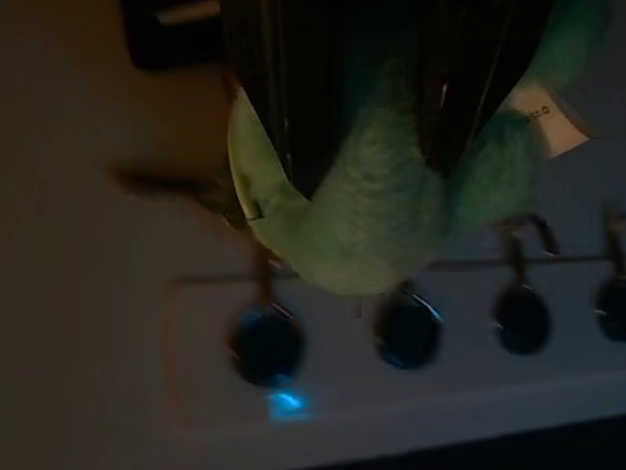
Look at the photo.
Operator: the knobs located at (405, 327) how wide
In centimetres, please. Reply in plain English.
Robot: For the knobs located at (405, 327), the width is 2.1 centimetres.
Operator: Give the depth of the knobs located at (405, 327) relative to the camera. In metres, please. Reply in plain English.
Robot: From the lens, the knobs located at (405, 327) is about 0.168 metres away.
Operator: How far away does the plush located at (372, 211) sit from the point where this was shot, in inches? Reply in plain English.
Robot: The estimated depth of the plush located at (372, 211) from the camera is 3.6 inches.
